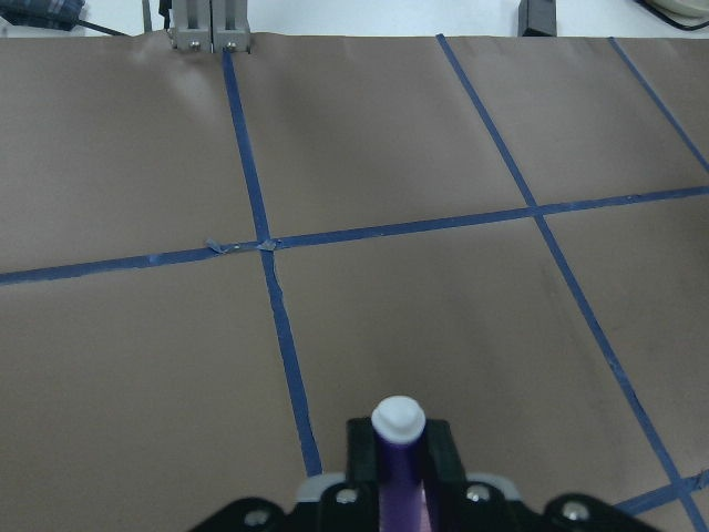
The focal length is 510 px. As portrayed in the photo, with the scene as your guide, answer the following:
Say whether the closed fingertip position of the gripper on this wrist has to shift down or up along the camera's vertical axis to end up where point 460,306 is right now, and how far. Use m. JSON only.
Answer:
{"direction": "up", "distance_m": 0.028}

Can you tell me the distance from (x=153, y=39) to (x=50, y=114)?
0.405 ft

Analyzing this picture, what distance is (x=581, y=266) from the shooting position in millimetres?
441

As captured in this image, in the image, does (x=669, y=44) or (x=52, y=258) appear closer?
(x=52, y=258)

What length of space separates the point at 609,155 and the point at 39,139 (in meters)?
0.518

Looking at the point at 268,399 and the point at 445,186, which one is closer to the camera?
the point at 268,399

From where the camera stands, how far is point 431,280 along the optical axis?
40.1cm

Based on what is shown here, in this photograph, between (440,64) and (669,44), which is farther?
(669,44)

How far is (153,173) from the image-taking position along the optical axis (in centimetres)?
39.7

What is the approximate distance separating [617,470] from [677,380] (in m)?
0.100

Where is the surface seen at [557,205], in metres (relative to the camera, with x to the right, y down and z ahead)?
(0.184, -0.057, 0.472)

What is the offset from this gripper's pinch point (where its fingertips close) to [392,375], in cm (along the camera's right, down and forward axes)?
(1.2, 1.7, 19.6)

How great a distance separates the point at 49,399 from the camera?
30.3cm

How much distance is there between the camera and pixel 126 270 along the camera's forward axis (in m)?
0.353

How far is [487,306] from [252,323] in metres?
0.181

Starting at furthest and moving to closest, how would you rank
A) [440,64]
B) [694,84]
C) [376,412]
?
1. [694,84]
2. [440,64]
3. [376,412]

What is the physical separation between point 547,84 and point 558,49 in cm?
7.4

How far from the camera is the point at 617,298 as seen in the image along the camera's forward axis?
43.2 centimetres

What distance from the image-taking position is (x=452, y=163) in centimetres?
47.1

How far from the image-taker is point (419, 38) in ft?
1.821

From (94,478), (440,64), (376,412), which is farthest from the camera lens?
(440,64)

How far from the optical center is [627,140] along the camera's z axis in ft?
1.782

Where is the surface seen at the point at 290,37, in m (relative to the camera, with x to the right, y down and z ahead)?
(-0.066, -0.230, 0.512)

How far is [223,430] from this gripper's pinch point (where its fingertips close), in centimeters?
18.6

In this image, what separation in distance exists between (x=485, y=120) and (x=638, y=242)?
184mm

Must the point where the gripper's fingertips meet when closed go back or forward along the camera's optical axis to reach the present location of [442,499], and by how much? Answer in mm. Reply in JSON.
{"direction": "back", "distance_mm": 49}

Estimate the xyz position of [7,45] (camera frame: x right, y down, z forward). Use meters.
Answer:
(-0.296, -0.187, 0.431)
